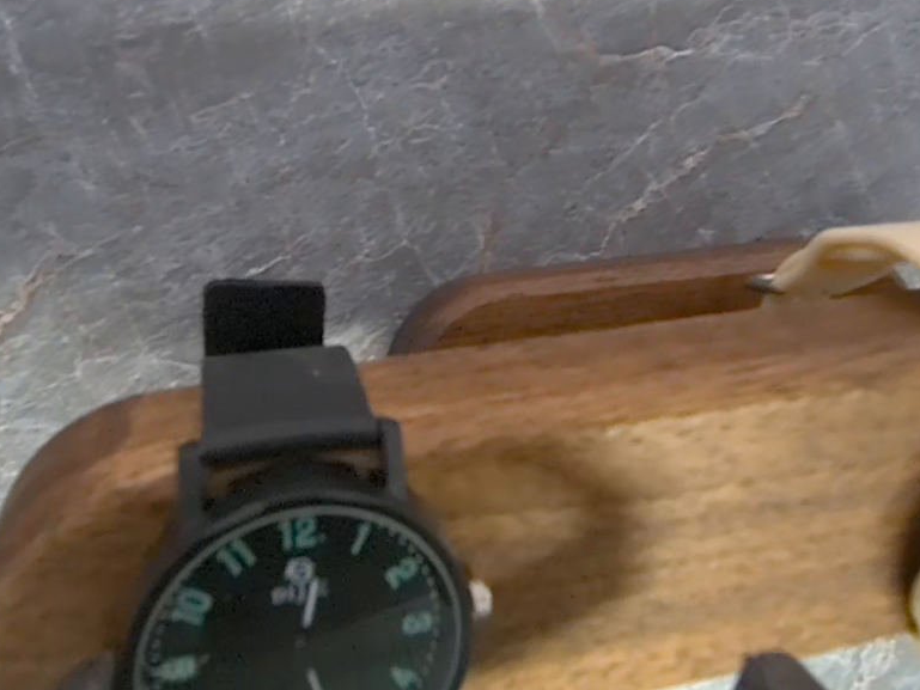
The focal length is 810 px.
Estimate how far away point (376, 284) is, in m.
0.18
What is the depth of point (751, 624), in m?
0.12
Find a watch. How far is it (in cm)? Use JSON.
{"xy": [300, 630], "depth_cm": 8.7}
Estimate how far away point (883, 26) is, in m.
0.20
